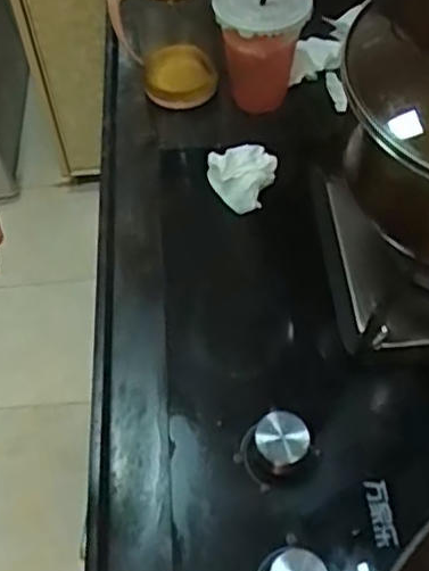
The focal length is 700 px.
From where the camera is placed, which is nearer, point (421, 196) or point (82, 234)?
point (421, 196)

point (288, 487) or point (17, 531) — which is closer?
point (288, 487)

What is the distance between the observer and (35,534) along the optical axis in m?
1.229

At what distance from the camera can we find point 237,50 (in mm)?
663

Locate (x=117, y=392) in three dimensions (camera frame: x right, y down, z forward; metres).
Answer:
(-0.076, 0.084, 0.554)

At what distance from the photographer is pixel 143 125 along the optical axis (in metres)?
0.741

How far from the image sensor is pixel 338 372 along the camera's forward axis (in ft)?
1.863

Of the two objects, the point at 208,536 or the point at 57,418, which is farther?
the point at 57,418

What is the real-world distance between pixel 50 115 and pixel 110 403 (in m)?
1.063

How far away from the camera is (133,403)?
0.551m

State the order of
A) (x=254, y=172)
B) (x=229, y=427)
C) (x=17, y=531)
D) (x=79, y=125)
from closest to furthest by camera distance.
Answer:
(x=229, y=427) → (x=254, y=172) → (x=17, y=531) → (x=79, y=125)

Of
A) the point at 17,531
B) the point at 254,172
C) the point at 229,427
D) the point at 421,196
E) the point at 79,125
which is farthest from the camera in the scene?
the point at 79,125

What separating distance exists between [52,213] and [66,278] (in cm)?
19.3

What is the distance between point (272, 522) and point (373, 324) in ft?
0.551

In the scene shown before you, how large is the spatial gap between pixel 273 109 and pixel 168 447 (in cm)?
37.4

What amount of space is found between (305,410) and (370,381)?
0.058 m

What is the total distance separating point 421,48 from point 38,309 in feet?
3.457

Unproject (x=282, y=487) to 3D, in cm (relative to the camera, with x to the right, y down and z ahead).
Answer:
(4.9, 14.7, 52.3)

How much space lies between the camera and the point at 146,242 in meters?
0.638

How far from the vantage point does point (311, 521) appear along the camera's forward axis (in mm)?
510

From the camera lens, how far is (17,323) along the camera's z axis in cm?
144.4

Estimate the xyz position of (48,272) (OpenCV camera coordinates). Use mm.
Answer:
(-335, -27, 1399)

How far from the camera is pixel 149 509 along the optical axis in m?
0.522
